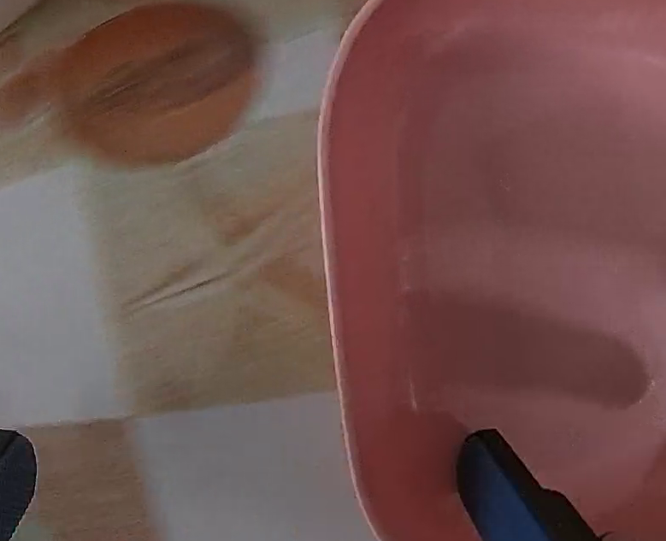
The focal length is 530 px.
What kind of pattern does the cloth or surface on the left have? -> It has a checkered pattern of white and tan patches, with an orange-brown rounded shape near the top.
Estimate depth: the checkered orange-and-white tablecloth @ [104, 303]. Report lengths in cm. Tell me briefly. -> 9.4 centimetres or so.
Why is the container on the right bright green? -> It isn't green; it's pink.
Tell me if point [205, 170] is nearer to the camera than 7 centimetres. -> No.
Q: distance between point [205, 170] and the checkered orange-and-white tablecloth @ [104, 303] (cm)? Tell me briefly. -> Best guess: 3.2 centimetres.
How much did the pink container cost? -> I can't tell its price from the photo.
